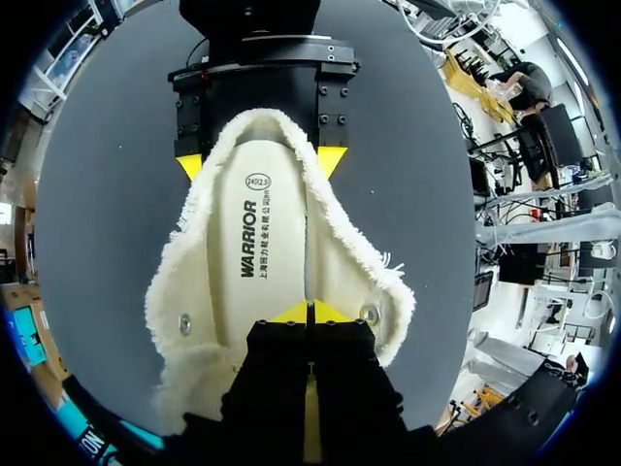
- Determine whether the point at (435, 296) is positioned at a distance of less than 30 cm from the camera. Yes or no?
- Yes.
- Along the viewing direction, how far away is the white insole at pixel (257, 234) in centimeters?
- It's about 12.3 cm away.
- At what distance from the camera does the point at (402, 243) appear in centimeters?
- It's roughly 17.8 cm from the lens.
